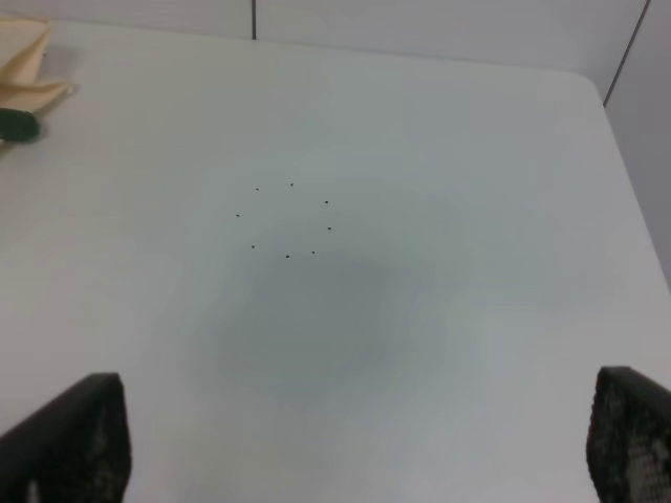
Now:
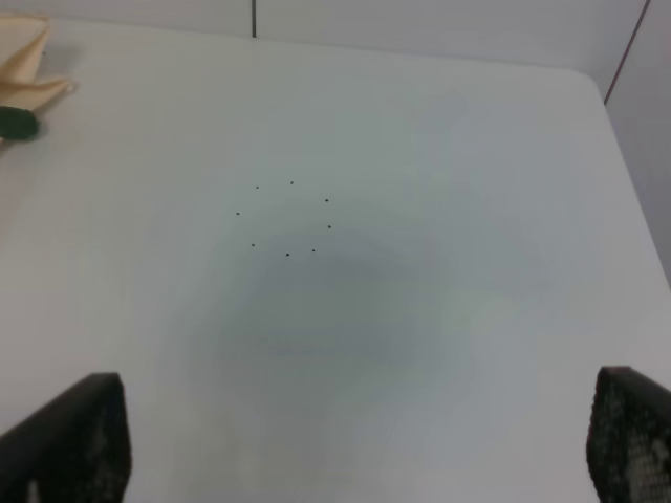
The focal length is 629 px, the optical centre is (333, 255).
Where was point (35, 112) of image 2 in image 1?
[35, 114]
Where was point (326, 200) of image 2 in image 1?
[326, 202]
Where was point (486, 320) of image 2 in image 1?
[486, 321]
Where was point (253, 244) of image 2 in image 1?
[253, 246]
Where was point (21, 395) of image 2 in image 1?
[22, 397]
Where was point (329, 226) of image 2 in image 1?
[329, 228]
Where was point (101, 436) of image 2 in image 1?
on the gripper
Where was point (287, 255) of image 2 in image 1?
[287, 256]
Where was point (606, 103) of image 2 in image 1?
[605, 104]
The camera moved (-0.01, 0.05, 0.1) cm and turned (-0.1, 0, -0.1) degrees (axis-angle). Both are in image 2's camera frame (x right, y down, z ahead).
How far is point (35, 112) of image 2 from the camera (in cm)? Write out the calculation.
Same point in image 1: (35, 114)
Lens distortion: small
Without the rotation = (35, 114) rotated by (0.1, 0, 0.1) degrees = (35, 112)
Disparity in x = 35 - 35 = 0 px, too small to triangulate
Depth by eye ~ 59.5 cm
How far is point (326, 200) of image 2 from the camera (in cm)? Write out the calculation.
Same point in image 1: (326, 202)
Lens distortion: small
Without the rotation = (326, 202) rotated by (0.1, 0, 0.1) degrees = (326, 201)
Disparity in y = 201 - 200 = 1 px, too small to triangulate
Depth by eye ~ 52.4 cm
